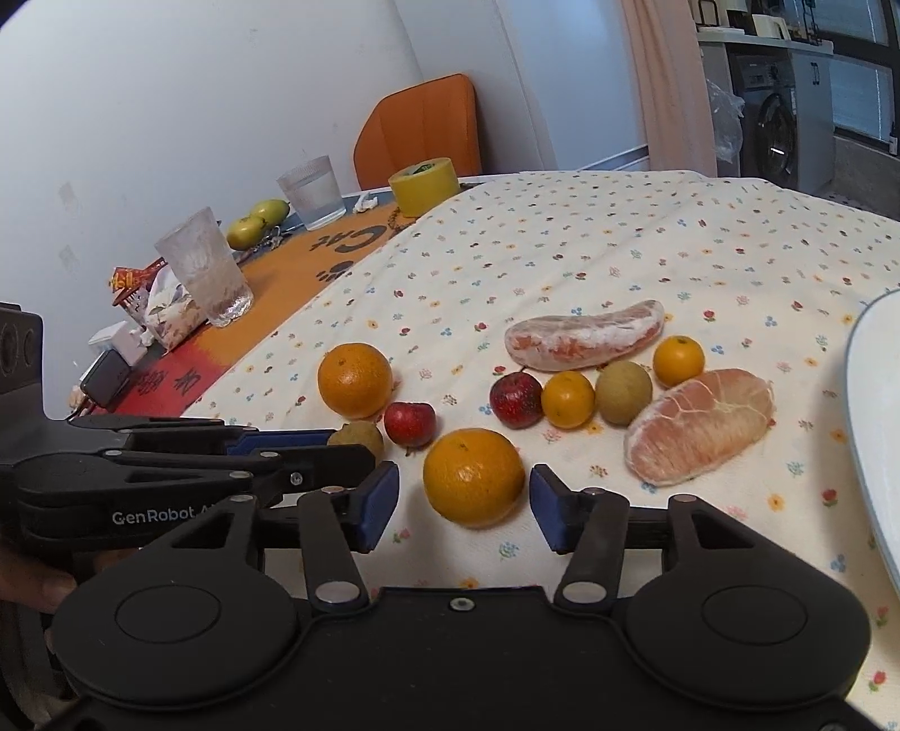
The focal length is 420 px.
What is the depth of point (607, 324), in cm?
19.6
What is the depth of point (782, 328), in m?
0.178
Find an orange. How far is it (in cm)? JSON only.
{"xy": [473, 473], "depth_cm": 14.7}
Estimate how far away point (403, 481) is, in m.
0.189
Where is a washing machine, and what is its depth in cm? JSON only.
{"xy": [760, 77], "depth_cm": 93.4}
